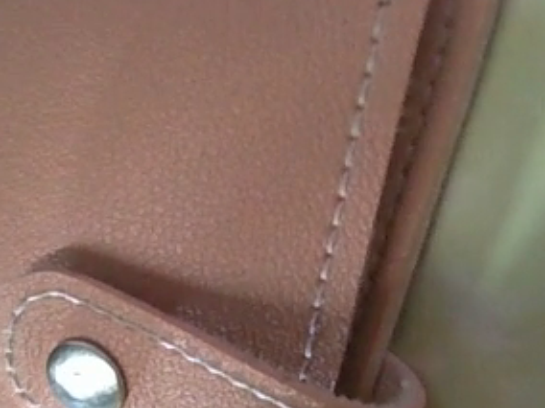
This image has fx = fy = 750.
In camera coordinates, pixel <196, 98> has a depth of 7.4 cm.
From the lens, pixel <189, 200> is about 7.6 cm away.
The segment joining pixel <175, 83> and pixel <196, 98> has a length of 0.3 cm.
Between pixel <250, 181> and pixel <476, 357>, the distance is 2.8 cm.
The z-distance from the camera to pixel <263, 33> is 7.0 cm.
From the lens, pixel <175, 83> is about 7.5 cm away.
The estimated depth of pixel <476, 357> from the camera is 7.3 cm.
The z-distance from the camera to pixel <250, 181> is 7.4 cm.
